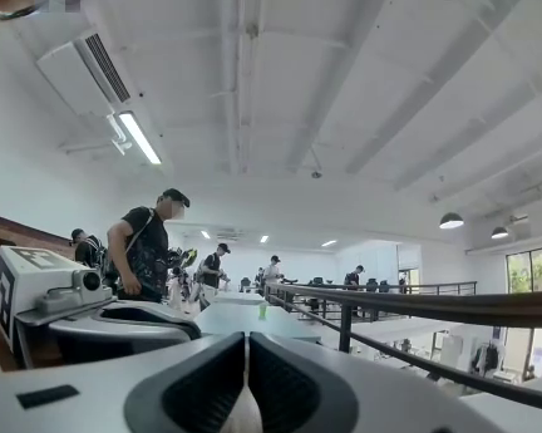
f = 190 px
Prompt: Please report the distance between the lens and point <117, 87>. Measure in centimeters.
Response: The camera is 158.3 cm from point <117, 87>.

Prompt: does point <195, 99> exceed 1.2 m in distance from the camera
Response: yes

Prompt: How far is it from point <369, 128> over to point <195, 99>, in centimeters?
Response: The distance is about 313.7 cm.

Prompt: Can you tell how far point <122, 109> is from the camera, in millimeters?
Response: Roughly 1983 mm from the viewpoint.

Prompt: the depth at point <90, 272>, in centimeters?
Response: I'd estimate 13.0 cm.

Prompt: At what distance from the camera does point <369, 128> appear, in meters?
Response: Point <369, 128> sits about 3.429 m away.

